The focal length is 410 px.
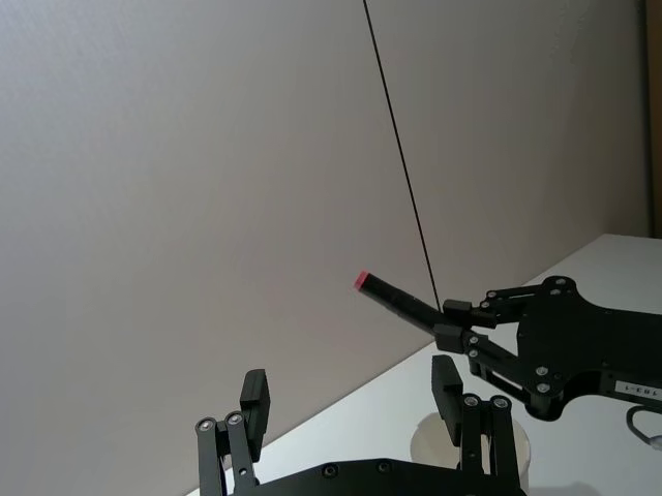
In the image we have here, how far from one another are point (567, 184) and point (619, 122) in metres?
0.18

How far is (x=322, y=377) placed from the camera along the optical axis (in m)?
0.56

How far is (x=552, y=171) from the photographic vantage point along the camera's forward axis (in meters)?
0.72

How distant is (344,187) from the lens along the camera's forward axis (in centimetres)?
53.6

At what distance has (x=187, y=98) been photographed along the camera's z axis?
1.425 feet

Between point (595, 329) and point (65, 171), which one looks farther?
point (65, 171)

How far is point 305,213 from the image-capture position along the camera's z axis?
515 millimetres

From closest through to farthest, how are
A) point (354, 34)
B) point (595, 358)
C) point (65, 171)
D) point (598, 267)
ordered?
1. point (595, 358)
2. point (65, 171)
3. point (354, 34)
4. point (598, 267)

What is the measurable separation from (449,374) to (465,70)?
21.55 inches

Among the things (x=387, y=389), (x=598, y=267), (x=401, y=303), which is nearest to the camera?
(x=401, y=303)

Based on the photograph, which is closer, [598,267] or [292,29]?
[292,29]

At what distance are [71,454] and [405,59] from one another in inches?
24.25

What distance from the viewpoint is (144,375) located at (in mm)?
450

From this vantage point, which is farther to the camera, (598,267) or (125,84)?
(598,267)

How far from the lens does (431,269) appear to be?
2.043ft

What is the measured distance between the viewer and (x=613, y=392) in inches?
7.75

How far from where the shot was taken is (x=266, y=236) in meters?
0.49

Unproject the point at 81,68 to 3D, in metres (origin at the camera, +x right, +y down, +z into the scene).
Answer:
(-0.241, -0.166, 0.388)

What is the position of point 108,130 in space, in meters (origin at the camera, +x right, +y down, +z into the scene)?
(-0.225, -0.111, 0.404)

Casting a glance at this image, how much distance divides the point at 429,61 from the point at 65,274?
0.52 m

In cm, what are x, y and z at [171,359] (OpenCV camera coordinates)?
(-18.3, 13.4, 46.1)

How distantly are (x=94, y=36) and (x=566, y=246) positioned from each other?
79.7 cm
